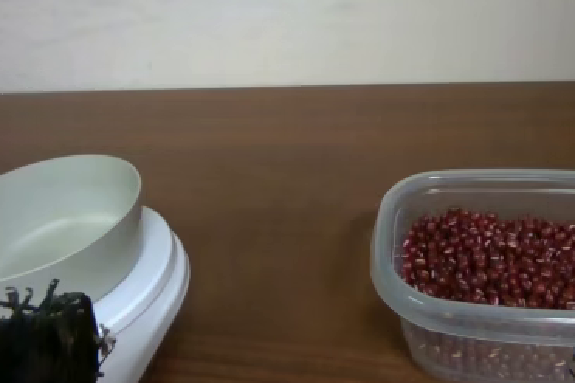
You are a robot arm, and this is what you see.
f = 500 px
With respect to the picture, does the scale near (138, 307) head down or up to reach the bowl near (42, 225)? up
Toward which side of the frame must the bowl near (42, 225) be moved to get to the scale near (138, 307)? Say left or right. right
If we drive the gripper forward 10 centimeters, do the fingertips go past the point where they'd be even with the bowl near (42, 225)? Answer yes or no. No.
